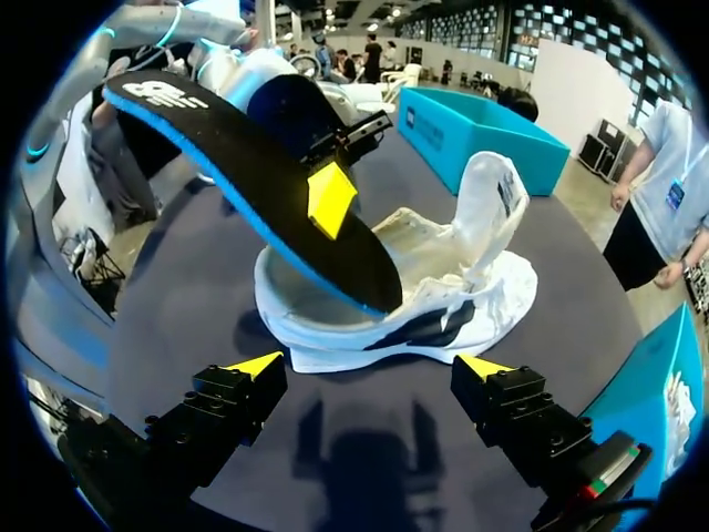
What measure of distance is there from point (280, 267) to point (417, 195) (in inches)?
11.99

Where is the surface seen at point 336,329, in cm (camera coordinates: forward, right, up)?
(14.9, -2.2, -3.8)

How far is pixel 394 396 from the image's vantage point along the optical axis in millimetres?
196

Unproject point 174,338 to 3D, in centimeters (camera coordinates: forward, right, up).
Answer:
(21.3, -25.2, -8.5)

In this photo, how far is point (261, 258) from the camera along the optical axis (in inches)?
5.27

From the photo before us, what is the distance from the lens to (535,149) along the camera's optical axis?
0.312 meters

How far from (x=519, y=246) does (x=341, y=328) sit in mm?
317

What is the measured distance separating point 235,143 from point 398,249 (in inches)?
5.66

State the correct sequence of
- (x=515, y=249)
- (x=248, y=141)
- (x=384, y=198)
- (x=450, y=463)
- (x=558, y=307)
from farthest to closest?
(x=384, y=198) → (x=515, y=249) → (x=558, y=307) → (x=450, y=463) → (x=248, y=141)

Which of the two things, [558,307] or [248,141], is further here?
[558,307]

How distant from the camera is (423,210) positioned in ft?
1.177

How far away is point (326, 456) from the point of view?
159 millimetres

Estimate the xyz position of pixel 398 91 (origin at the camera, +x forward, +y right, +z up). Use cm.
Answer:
(199.8, 31.1, 199.9)

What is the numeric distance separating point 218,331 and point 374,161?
1.408 feet

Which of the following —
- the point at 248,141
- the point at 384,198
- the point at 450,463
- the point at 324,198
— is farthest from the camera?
the point at 384,198

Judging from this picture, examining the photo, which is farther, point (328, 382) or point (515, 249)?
point (515, 249)

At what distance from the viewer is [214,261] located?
290 mm

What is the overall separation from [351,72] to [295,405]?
4.360 m

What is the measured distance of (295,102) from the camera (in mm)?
146

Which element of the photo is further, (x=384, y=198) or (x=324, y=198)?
(x=384, y=198)

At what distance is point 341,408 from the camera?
189mm

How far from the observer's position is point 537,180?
1.241ft

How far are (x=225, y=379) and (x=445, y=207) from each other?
0.379 metres
